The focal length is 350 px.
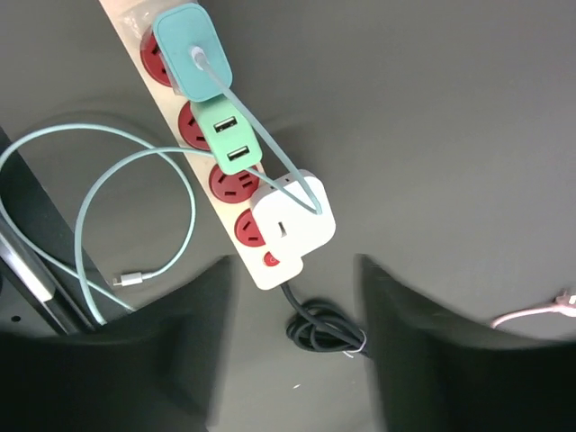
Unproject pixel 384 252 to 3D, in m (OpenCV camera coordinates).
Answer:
(0.101, 0.039, 0.386)

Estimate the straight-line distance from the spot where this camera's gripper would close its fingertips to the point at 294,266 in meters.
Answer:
0.16

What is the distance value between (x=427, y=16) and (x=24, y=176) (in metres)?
0.32

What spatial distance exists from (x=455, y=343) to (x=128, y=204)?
0.27 m

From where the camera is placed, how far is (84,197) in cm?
25.3

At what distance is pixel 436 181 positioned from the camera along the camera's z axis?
1.197 feet

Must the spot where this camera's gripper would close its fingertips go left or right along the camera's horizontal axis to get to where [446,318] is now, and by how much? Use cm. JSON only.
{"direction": "right", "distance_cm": 3.5}

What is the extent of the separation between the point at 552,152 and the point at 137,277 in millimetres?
467

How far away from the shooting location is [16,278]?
26.1cm

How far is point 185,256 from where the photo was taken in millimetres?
303

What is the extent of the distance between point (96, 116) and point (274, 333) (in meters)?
0.27

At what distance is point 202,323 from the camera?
0.09m

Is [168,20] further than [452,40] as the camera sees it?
No

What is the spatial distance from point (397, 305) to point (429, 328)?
18 millimetres

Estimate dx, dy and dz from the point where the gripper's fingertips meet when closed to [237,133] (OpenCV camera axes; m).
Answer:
(-0.031, -0.065, 0.044)

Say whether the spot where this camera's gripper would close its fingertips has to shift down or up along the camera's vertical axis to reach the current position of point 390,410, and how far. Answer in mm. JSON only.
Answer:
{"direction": "down", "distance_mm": 27}

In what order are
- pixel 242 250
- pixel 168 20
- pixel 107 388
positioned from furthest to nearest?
pixel 242 250 → pixel 168 20 → pixel 107 388

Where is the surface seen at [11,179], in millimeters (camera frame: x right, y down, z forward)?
(-190, -25, 235)

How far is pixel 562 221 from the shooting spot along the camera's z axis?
0.48m

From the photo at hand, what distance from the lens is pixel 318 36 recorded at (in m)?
0.26

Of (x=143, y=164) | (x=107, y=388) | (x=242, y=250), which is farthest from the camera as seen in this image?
(x=242, y=250)

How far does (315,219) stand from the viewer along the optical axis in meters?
0.27

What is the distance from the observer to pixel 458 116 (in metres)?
0.34

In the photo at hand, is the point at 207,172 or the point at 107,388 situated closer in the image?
the point at 107,388

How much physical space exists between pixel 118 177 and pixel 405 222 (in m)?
0.28

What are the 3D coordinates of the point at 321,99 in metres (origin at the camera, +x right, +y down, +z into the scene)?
(0.023, -0.094, 0.281)

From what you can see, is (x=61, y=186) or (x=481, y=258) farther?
(x=481, y=258)
